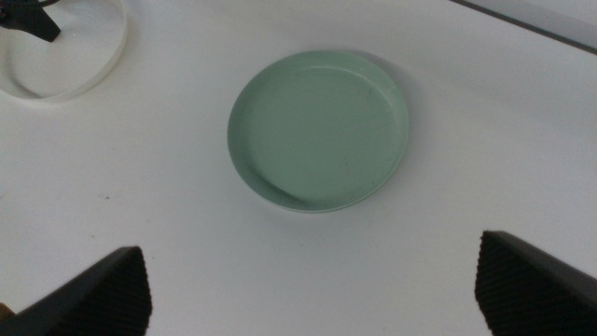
aligned with the green bowl at pixel (319, 129) within 0.02 metres? (yes/no) No
Robot, how far forward along the gripper's axis is the green bowl at pixel (319, 129) from your fingertips? Roughly is fine. About 0.33 metres
